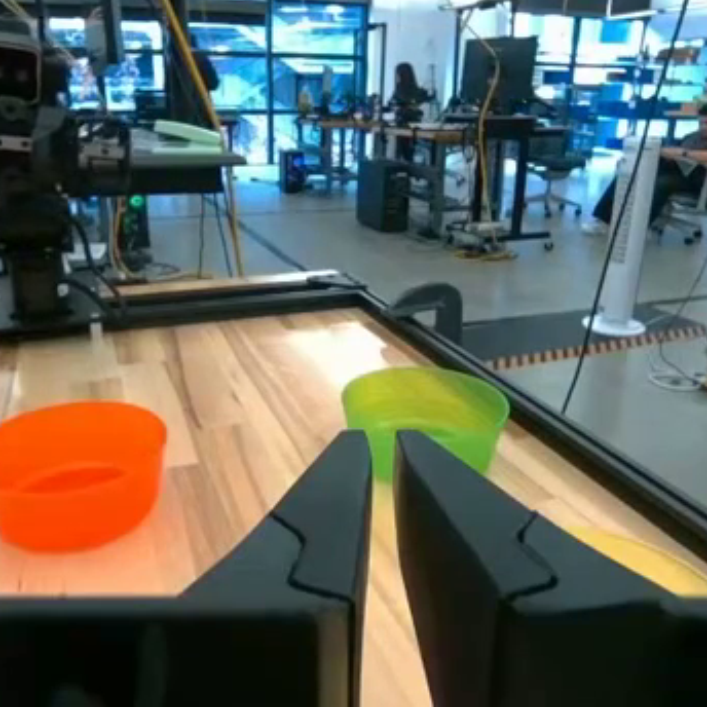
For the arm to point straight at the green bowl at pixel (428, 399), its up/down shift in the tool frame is 169 millimeters down.
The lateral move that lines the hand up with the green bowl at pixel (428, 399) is 67 millimeters to the right.
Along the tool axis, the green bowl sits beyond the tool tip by 376 millimeters.
